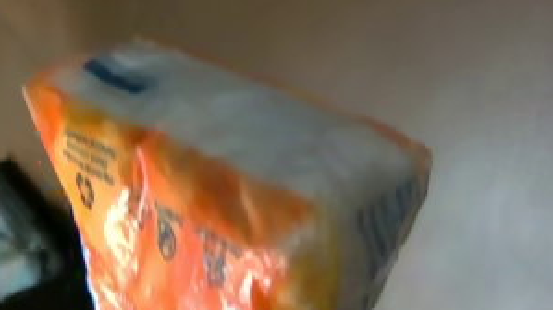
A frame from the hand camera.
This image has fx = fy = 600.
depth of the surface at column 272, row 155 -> 7cm
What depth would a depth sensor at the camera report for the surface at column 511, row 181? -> 27cm
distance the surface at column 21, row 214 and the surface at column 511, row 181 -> 50cm
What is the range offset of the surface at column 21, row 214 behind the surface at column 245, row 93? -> 52cm
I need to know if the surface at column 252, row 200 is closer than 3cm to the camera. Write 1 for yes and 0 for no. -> 0
